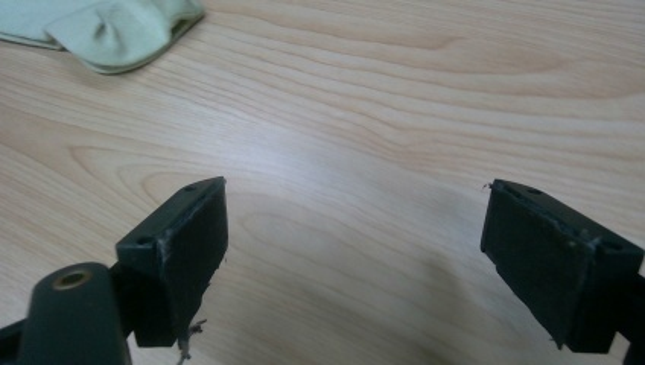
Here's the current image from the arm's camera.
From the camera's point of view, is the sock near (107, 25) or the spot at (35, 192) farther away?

My answer is the sock near (107, 25).

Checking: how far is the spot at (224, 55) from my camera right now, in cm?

Depth: 17.9 cm.

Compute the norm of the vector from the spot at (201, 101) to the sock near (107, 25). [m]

0.074 m or so.

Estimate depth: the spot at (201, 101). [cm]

It's roughly 16.5 cm from the lens.

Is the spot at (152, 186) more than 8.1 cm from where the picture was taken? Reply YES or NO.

YES

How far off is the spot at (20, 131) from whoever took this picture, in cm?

Roughly 16.6 cm.

